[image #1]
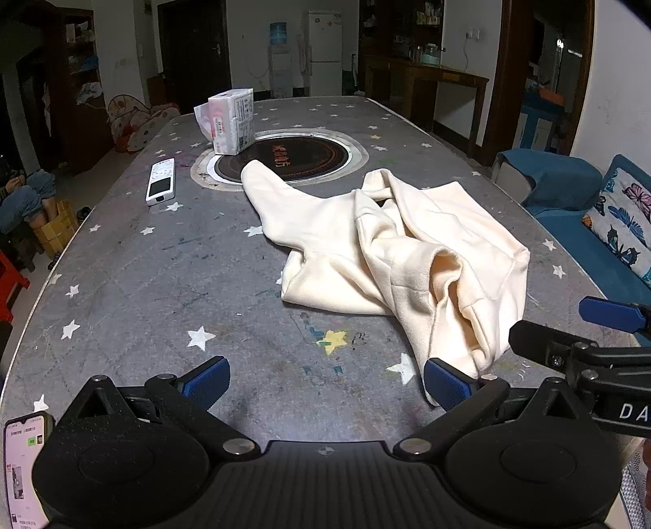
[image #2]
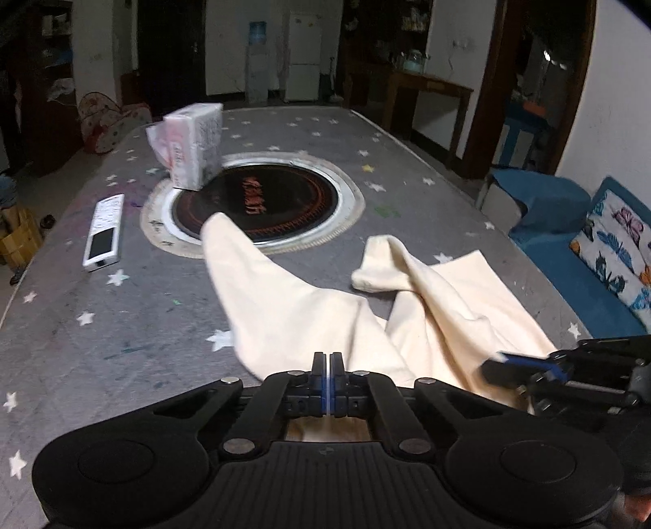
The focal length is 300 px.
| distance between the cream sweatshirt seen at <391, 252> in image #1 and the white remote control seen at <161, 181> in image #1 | 39.1 cm |
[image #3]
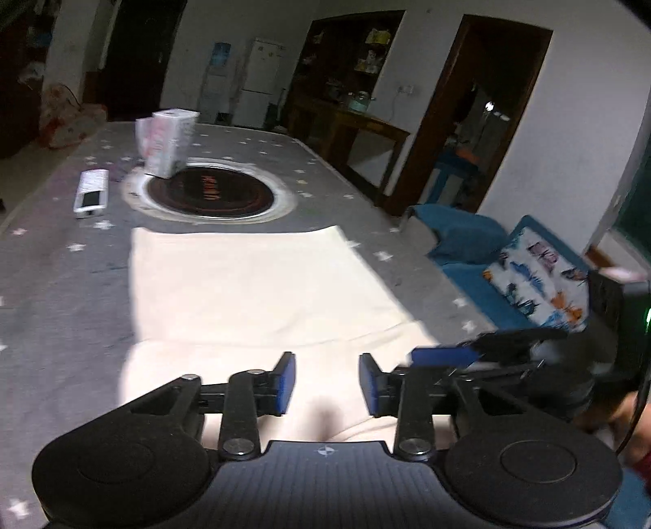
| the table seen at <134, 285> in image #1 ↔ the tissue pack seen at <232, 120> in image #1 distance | 35.5 cm |
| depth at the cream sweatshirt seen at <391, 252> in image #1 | 21.6 cm |
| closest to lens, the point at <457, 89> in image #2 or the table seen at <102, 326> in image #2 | The table seen at <102, 326> in image #2 |
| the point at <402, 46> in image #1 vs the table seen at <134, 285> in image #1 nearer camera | The table seen at <134, 285> in image #1 |
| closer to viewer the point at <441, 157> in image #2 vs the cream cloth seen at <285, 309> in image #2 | The cream cloth seen at <285, 309> in image #2 |
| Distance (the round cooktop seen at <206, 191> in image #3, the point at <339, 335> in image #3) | 35.8 cm |
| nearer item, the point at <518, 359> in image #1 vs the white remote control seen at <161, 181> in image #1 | The point at <518, 359> in image #1 |
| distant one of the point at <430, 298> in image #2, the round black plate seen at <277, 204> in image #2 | The round black plate seen at <277, 204> in image #2 |
